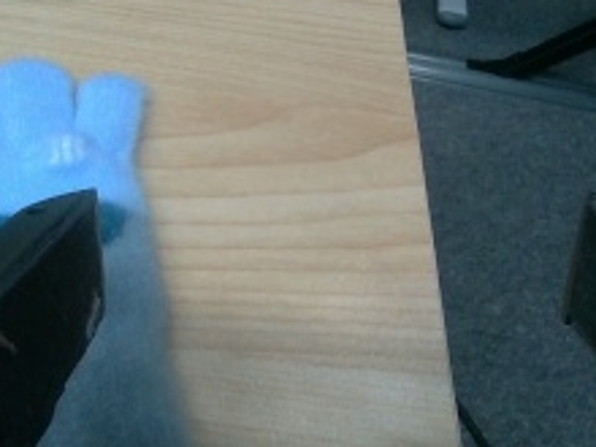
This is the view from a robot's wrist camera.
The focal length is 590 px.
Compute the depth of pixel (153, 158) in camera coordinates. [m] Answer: 0.159 m
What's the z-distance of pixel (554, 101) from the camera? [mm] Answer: 1274 mm
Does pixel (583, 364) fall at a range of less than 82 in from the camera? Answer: yep
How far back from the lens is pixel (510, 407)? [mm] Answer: 825 mm
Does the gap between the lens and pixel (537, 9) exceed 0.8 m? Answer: yep
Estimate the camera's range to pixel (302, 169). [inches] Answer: 6.5 in
